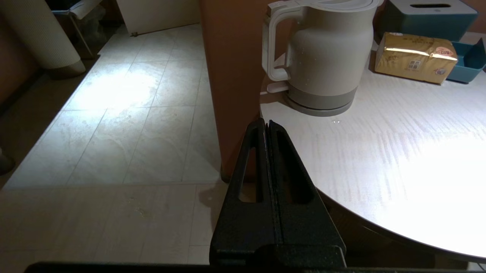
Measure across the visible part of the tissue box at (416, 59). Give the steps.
True span ≈ 8.9 cm
Edges: (413, 78), (420, 36)
Span in the image = √((420 - 413)² + (78 - 36)²) = 43 px
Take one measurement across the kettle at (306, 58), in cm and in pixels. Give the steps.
True span ≈ 16.9 cm
Edges: (262, 58), (367, 58)
Span in the image = 367 - 262 = 105 px
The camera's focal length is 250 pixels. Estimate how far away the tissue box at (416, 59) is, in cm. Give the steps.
Depth = focal length · true span / span in the image = 250 · 8.9 / 43 = 51.7 cm
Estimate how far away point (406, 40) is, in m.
0.517
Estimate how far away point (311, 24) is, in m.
0.364
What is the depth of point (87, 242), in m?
1.008
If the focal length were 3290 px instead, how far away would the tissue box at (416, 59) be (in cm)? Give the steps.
Depth = focal length · true span / span in the image = 3290 · 8.9 / 43 = 681.0 cm
